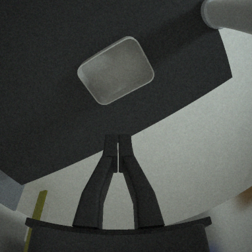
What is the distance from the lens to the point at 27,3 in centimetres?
23.9

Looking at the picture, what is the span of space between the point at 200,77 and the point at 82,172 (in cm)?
175.3

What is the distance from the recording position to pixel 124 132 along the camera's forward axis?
51.0 centimetres

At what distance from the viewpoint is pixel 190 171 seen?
1.965 m

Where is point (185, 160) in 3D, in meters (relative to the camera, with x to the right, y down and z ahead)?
(0.738, 0.440, 1.785)

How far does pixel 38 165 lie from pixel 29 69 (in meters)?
0.459

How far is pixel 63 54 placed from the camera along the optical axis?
13.37 inches

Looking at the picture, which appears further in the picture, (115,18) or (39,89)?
(39,89)

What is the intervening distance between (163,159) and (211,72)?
4.747 feet

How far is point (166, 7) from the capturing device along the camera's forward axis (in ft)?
0.925

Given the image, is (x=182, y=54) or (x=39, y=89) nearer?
(x=182, y=54)

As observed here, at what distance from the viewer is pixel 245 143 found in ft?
5.738

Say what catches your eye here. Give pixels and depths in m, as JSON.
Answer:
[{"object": "tray", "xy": [116, 70], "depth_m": 0.377}]

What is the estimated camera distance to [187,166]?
1.873 meters

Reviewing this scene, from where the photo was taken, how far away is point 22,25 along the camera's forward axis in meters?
0.274

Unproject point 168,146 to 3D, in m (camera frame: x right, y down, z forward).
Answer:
(0.452, 0.219, 1.590)

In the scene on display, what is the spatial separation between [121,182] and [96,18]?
77.42 inches
